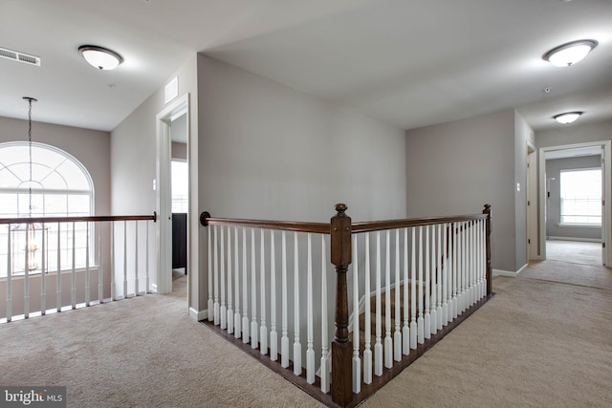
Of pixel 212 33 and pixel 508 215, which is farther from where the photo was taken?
pixel 508 215

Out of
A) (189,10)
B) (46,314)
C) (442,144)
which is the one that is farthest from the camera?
(442,144)

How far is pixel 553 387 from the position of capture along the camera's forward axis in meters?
1.64

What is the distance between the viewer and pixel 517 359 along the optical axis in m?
1.92

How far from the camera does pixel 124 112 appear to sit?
4.21 m

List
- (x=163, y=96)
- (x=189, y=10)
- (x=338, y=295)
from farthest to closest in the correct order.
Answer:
1. (x=163, y=96)
2. (x=189, y=10)
3. (x=338, y=295)

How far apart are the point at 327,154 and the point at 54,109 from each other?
3.85 m

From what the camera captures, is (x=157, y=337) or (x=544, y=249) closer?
(x=157, y=337)

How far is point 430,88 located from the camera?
11.4 feet

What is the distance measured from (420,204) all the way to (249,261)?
3.63 meters

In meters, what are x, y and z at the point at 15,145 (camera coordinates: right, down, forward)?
(-4.49, -0.90, 4.48)

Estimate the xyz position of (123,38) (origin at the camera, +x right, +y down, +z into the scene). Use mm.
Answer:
(-1494, -1357, 2371)

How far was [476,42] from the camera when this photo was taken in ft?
8.05

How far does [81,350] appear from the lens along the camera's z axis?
6.66 ft

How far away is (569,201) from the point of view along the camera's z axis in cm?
841

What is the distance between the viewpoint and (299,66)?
9.52 ft

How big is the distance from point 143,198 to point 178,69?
1.80 m

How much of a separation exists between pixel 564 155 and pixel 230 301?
9.68 metres

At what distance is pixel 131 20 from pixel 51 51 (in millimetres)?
1020

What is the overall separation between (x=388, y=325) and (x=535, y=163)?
556cm

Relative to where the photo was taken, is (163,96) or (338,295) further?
(163,96)

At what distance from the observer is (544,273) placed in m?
4.31

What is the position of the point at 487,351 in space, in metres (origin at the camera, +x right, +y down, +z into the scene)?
(1.27, 1.04, 2.03)
